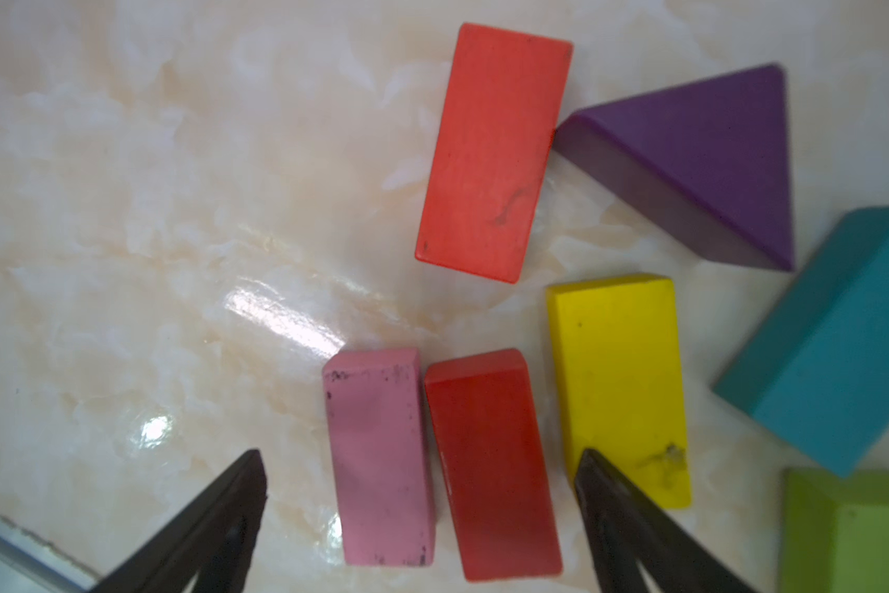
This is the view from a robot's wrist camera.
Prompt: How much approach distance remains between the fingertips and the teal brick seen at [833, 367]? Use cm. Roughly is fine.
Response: It's 1 centimetre.

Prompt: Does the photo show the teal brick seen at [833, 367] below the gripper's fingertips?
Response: No.

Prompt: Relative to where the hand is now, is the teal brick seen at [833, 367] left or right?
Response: Right, judging by the image.

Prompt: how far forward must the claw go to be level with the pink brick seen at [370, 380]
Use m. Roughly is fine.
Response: 0.02 metres more.

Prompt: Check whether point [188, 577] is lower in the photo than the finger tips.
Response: Yes.

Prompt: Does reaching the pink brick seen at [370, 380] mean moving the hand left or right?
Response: Going by the photo, left.

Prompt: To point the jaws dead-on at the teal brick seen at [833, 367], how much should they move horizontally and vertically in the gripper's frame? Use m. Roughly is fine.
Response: It's 0.11 metres right and 0.03 metres up.

